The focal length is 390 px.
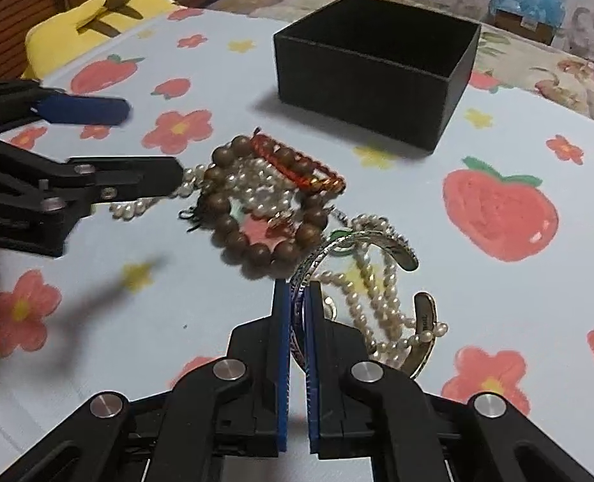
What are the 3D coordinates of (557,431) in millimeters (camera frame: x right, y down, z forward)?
(117, 91, 134)

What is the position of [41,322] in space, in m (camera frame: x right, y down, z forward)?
(-0.136, 0.048, 0.177)

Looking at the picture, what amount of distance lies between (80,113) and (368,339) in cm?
19.8

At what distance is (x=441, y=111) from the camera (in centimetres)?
22.4

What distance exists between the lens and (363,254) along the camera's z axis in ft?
0.66

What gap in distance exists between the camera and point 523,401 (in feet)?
0.48

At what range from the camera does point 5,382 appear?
0.502ft

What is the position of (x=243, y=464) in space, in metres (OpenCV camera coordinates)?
(-0.021, 0.091, 0.140)

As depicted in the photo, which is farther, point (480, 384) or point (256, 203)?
point (256, 203)

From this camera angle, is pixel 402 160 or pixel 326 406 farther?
pixel 402 160

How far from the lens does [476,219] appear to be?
0.702 feet

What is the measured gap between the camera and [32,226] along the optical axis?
112 mm

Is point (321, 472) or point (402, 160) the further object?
point (402, 160)

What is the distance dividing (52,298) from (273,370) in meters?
0.16

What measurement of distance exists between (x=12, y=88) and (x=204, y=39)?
10.50 inches

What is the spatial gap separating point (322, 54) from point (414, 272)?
153mm

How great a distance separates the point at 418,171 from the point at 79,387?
0.23 metres

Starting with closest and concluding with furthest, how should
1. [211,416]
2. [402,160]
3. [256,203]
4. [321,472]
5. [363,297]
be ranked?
[211,416] → [321,472] → [363,297] → [256,203] → [402,160]

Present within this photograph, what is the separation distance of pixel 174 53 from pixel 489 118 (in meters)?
0.32

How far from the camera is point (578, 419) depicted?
0.445 ft

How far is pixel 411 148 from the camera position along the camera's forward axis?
25.4cm

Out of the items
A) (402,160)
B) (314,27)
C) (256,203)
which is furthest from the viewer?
(314,27)

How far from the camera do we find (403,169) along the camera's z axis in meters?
0.24
